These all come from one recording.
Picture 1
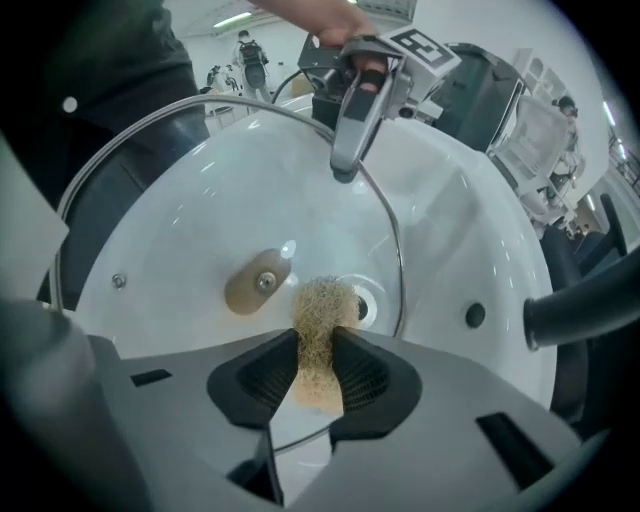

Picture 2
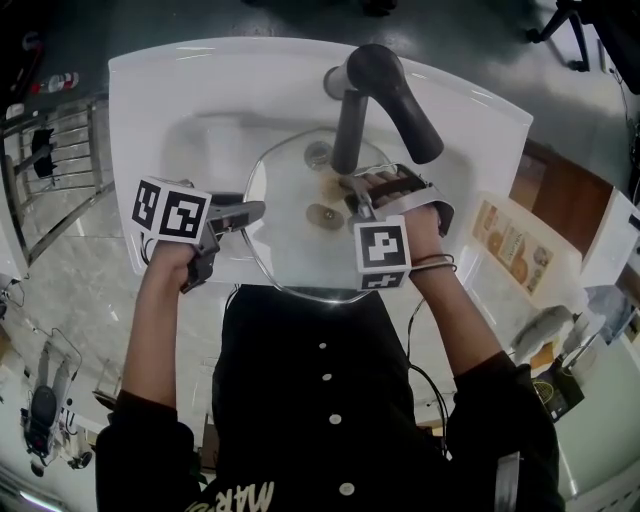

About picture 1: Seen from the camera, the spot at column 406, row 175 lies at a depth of 212 mm.
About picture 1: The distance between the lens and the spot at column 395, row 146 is 195 mm.
